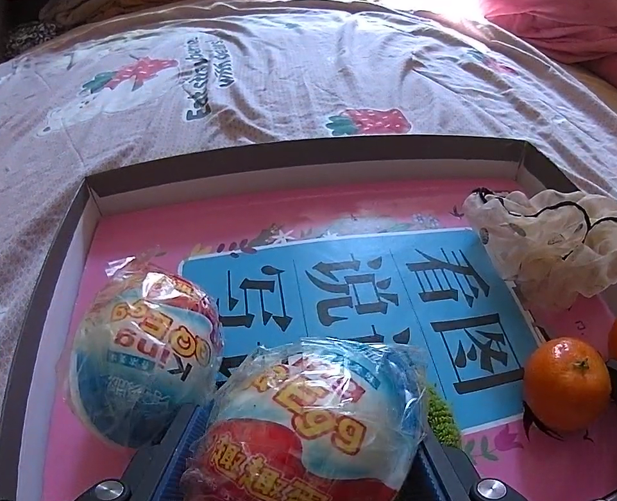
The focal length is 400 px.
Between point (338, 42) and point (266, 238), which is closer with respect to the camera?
point (266, 238)

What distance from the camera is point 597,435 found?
0.124 meters

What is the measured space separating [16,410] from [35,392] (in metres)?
0.015

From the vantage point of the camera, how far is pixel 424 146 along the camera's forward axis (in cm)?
24.3

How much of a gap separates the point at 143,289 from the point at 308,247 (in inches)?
3.89

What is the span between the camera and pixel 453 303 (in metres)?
0.178

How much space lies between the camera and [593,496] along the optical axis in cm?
10.5

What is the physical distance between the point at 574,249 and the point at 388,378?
122mm

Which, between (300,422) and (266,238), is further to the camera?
(266,238)

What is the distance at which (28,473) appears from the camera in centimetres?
10.4

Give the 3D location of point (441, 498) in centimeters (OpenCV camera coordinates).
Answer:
(2.9, 5.1, 6.8)

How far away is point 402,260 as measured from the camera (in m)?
0.198

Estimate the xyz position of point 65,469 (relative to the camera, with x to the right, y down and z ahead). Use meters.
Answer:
(-0.097, 0.083, 0.117)

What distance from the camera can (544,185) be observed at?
0.236 m

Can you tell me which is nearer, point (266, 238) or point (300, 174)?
point (266, 238)

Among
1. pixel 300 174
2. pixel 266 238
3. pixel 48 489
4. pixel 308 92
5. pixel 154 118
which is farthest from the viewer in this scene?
pixel 308 92

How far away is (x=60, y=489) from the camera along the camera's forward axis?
0.362 ft

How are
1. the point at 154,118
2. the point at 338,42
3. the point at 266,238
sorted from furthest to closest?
the point at 338,42 > the point at 154,118 > the point at 266,238

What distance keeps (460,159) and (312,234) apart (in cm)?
12.0

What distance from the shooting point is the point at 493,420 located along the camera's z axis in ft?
0.443

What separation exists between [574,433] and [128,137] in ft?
1.159

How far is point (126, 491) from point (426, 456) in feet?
0.228

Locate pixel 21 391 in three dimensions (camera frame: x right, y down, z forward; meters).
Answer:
(-0.115, 0.051, 0.120)
